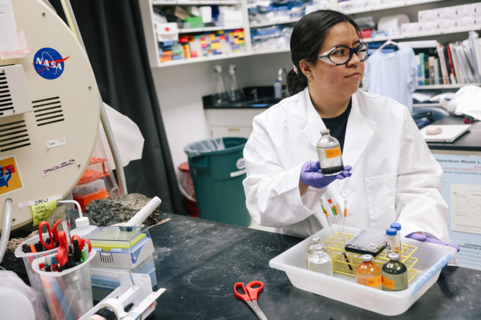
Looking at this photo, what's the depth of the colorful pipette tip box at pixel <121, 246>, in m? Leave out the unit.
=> 1.2
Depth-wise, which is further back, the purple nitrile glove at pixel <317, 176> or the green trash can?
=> green trash can
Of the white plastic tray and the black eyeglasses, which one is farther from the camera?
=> black eyeglasses
